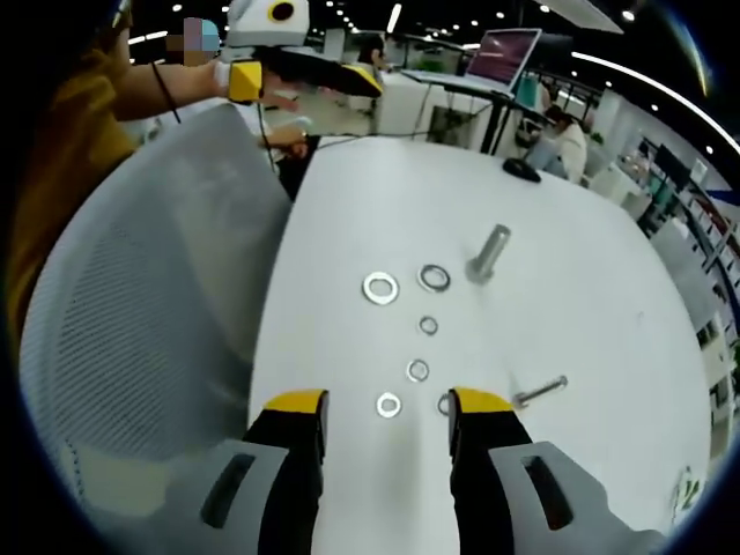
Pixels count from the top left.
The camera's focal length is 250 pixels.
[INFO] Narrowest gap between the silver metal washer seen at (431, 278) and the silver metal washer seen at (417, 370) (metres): 0.072 m
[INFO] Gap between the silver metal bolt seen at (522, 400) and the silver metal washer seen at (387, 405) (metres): 0.102 m
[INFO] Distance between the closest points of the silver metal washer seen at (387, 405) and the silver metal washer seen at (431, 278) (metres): 0.107 m
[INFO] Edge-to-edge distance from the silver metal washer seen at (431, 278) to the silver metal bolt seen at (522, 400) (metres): 0.124 m
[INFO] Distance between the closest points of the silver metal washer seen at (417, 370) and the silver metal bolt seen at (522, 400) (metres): 0.083 m
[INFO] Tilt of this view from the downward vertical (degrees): 39 degrees
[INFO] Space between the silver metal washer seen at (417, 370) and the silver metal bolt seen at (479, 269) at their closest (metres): 0.110 m
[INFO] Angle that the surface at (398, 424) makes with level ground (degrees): 0 degrees
